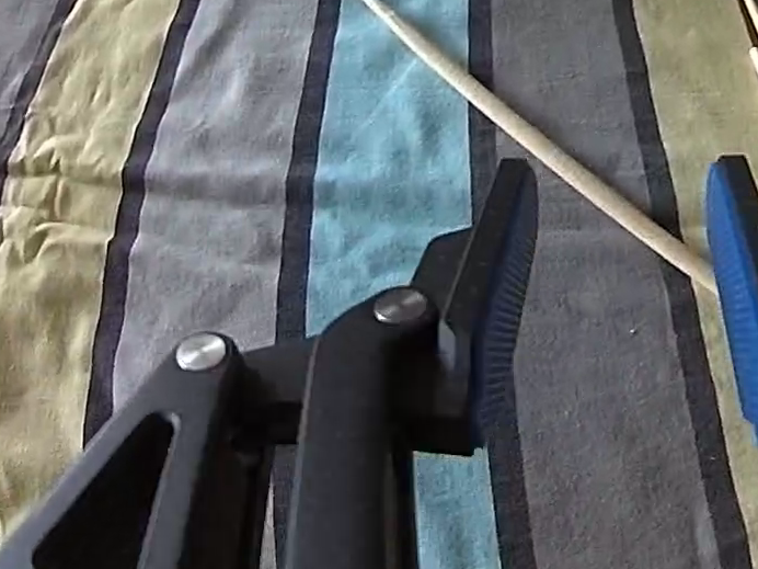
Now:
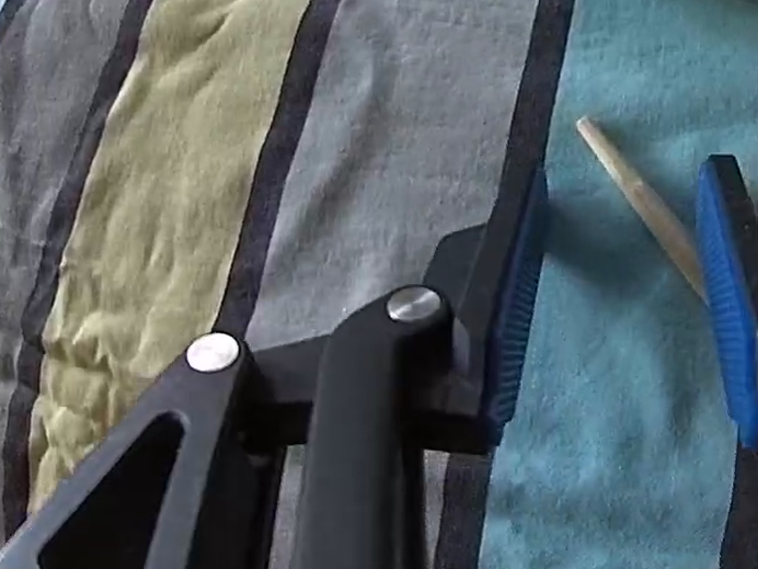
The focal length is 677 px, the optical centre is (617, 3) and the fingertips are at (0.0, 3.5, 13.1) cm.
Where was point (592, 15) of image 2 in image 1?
out of view
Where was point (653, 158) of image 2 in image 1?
[403, 7]
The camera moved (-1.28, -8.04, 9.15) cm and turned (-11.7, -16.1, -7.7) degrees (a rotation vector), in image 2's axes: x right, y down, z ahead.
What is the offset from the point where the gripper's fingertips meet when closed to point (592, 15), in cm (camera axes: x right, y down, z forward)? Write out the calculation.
In image 1: out of view, so can't triangulate
Depth ~ 14.8 cm
Right of the camera = (x - centre x) * depth / focal length = (592 - 617) * 14.8 / 677 = -0.5 cm
Down from the camera = (y - centre y) * depth / focal length = (15 - 3) * 14.8 / 677 = 0.3 cm
From the fingertips = (right, down, depth) - fingertips = (-0.5, 0.3, 14.8) - (0.0, 3.5, 13.1) = (-0.5, -3.2, 1.7) cm
Is that point where the fingertips would close? no
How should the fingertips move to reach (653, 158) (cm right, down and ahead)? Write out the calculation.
In image 1: (403, 7)
Lens distortion: small
With the camera's turn undone = (403, 7) rotated by (11.7, 16.1, 7.7) degrees = (608, -146)
Shift in y = -146 - 158 = -304 px
Pixels from centre = -146 - 3 = -149 px
Depth = (focal length * move down - pixels from centre * move ahead) / shift = (677 * (-8.04) - (-149) * 9.15) / (-304) = (-5443.08 - (-1363.35)) / (-304) = -4079.73 / (-304) = 13.4 cm
Right of the camera = (x - centre x) * depth / focal length = (653 - 617) * 13.4 / 677 = 0.7 cm
Down from the camera = (y - centre y) * depth / focal length = (158 - 3) * 13.4 / 677 = 3.1 cm
From the fingertips = (right, down, depth) - fingertips = (0.7, 3.1, 13.4) - (0.0, 3.5, 13.1) = (0.7, -0.4, 0.3) cm
Is that point where the fingertips would close? yes
